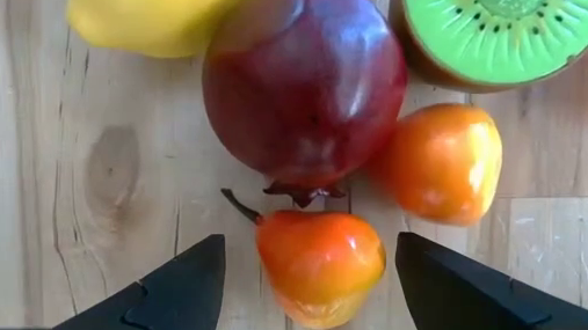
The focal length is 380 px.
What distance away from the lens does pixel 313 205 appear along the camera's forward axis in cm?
11.6

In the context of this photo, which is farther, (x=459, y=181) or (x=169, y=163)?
(x=169, y=163)

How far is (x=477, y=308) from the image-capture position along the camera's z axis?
70 millimetres

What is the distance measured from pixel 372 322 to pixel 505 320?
0.192 feet

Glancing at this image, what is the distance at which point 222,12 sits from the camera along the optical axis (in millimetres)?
89

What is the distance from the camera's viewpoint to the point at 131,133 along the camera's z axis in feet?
0.38

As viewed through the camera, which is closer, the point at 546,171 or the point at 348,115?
the point at 348,115

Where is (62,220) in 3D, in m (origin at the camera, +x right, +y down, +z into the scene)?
(-0.073, 0.017, 0.114)

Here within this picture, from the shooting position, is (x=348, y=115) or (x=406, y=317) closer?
(x=348, y=115)

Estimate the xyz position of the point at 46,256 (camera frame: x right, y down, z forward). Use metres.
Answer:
(-0.078, 0.029, 0.113)

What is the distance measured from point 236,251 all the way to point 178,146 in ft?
0.12

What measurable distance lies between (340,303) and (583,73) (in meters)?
0.11

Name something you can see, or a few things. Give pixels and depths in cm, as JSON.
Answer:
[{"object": "cut kiwi", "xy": [507, 26], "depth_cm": 8.7}, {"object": "dark red fruit", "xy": [304, 83], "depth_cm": 7.4}, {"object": "stem", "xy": [241, 206], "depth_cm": 11.5}]

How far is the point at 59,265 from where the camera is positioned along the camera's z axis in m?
0.11

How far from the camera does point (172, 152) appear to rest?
0.12 meters

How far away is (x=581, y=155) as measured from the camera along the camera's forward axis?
120 mm

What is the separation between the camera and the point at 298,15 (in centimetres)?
7.8
